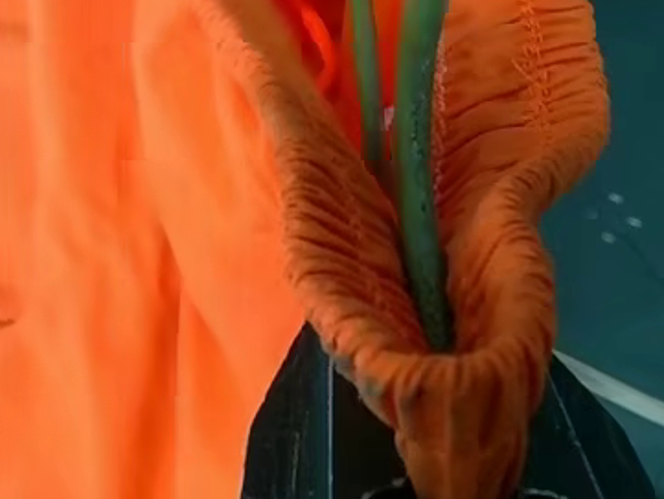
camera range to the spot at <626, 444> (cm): 6.5
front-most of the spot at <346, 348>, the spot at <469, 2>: spot at <346, 348>
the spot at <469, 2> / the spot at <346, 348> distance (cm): 6.0
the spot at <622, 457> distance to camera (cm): 6.4
